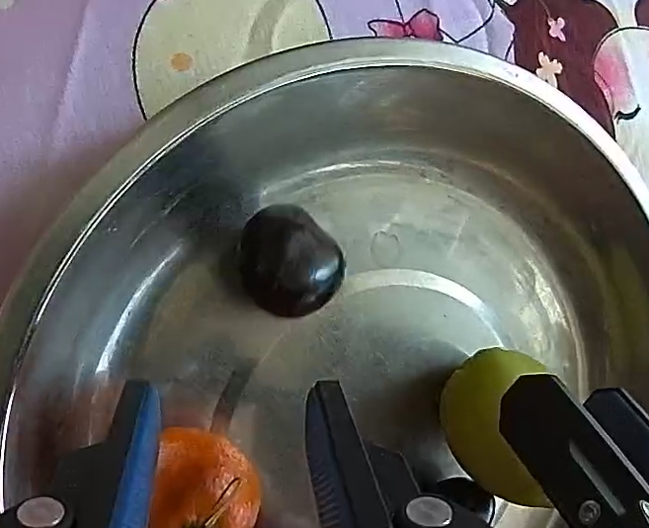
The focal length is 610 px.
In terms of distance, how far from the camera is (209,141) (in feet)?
0.455

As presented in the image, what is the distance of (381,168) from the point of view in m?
0.179

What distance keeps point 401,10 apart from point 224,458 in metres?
0.161

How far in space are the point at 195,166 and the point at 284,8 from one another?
0.259 feet

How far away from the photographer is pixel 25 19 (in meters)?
0.157

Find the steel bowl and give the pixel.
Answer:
(429, 58)

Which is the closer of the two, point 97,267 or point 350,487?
point 350,487

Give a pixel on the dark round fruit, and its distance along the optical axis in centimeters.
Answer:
(290, 271), 15.4 centimeters

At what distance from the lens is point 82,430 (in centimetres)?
14.5

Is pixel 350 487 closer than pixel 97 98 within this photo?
Yes

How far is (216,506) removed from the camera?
0.142 meters

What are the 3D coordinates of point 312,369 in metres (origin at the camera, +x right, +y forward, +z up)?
(-0.003, 0.174, -0.030)

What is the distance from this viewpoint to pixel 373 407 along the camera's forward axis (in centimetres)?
18.1

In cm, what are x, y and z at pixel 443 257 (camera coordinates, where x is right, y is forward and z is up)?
(3.8, 19.0, 0.2)

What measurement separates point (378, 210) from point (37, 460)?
0.389ft

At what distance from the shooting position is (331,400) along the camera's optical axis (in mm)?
116

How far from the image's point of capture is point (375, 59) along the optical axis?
14.7 centimetres

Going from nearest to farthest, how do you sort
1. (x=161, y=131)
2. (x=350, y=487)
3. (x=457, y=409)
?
(x=350, y=487) < (x=161, y=131) < (x=457, y=409)

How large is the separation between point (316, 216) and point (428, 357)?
58 mm
